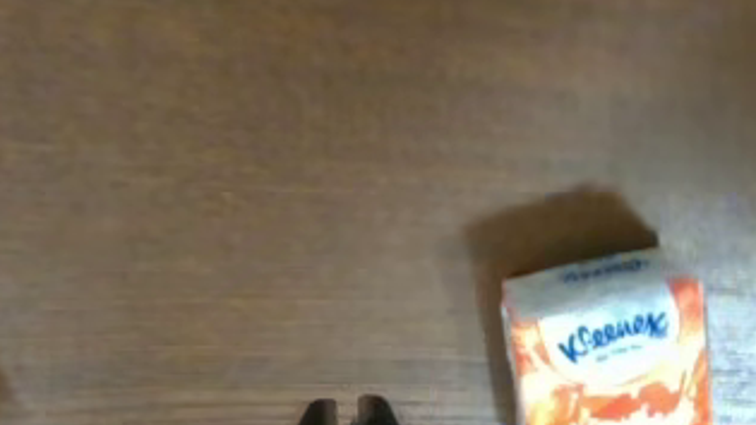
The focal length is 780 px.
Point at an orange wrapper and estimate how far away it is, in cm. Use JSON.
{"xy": [606, 315], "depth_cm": 21.2}
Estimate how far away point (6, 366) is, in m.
0.229
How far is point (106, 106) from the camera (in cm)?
20.6
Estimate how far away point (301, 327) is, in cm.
23.3
